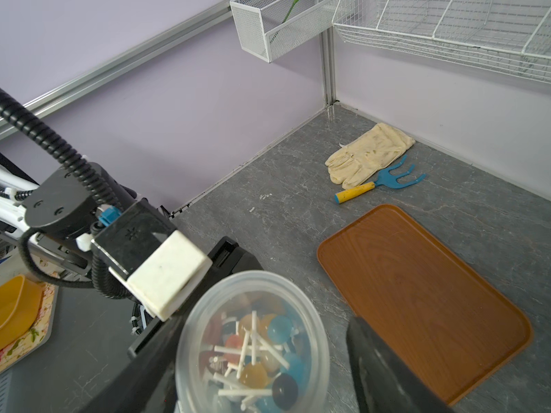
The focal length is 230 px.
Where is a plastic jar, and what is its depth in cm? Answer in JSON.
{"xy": [259, 291], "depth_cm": 10.4}
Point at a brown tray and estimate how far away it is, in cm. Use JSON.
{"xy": [449, 324], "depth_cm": 39.2}
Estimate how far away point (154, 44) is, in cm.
52.7
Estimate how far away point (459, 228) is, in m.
0.48
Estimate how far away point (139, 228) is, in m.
0.12
